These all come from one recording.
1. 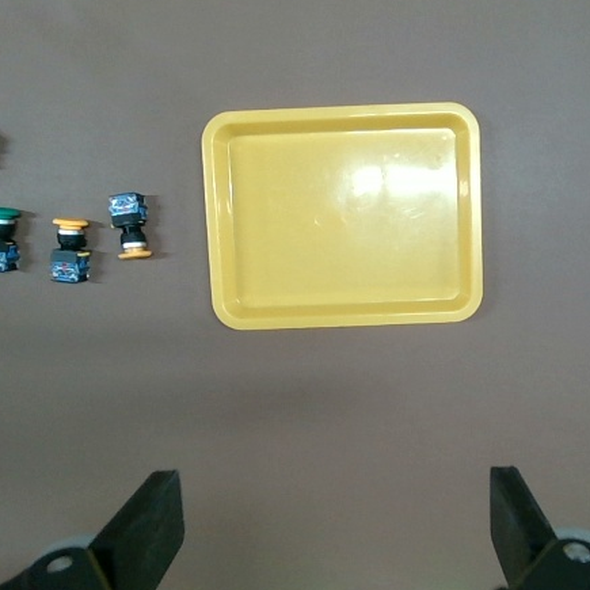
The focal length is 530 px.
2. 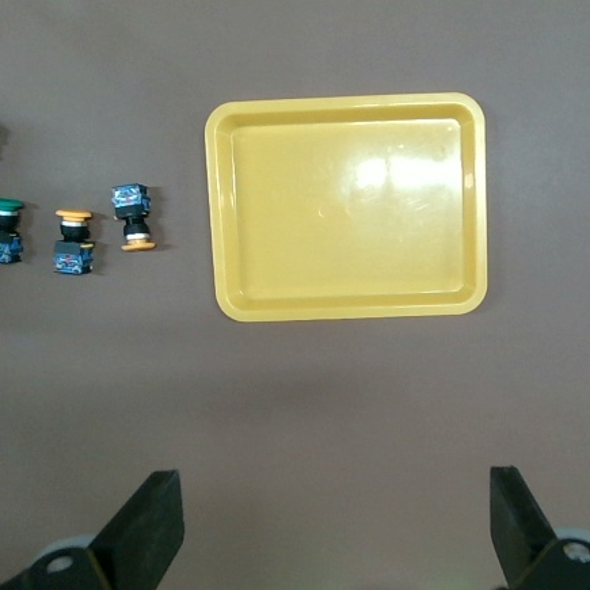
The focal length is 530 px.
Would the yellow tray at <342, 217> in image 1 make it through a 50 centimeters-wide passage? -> Yes
